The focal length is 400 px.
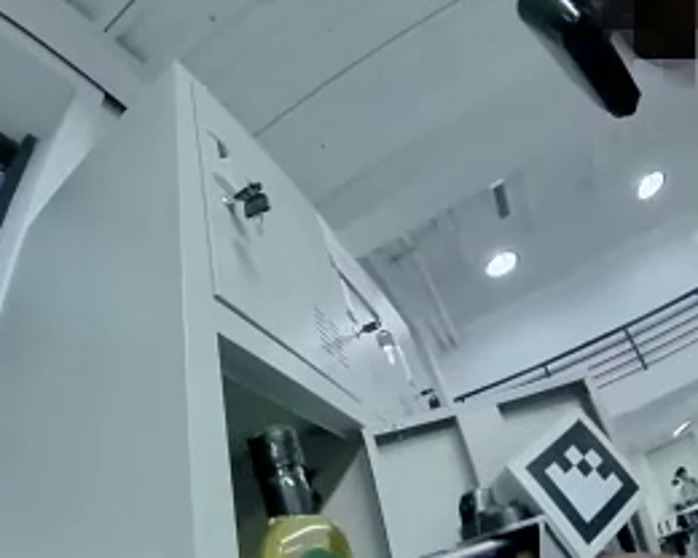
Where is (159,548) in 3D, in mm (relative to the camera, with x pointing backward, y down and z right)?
(-145, 125, -82)

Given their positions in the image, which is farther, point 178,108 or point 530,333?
point 530,333

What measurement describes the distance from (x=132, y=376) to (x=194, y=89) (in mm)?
454

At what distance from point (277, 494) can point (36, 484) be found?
0.19m

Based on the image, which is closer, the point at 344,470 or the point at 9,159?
the point at 344,470

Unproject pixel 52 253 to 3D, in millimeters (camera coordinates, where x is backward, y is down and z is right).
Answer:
(-436, -52, -371)

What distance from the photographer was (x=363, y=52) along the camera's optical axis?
173.0 centimetres

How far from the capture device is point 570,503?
18.4 cm

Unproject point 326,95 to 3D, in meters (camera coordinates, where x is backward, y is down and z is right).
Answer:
(-1.813, -0.807, -0.069)

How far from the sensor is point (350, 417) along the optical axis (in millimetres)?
408

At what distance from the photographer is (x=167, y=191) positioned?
0.32 m

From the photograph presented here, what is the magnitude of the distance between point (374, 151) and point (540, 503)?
2.03 metres

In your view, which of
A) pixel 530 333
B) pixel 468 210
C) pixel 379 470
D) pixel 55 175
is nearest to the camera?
pixel 379 470

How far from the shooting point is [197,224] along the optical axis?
307 millimetres

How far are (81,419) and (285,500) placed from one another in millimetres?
155

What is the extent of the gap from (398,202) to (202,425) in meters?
1.95

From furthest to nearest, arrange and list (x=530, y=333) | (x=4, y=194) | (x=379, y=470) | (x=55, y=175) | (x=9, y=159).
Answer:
(x=530, y=333)
(x=9, y=159)
(x=4, y=194)
(x=55, y=175)
(x=379, y=470)

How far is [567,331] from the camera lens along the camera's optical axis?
658.2 centimetres

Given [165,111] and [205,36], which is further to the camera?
[205,36]

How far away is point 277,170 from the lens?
27.26 inches

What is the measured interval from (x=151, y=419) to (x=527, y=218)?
616.3 centimetres

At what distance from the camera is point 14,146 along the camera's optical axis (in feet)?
3.70

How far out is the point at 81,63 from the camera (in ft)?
3.83
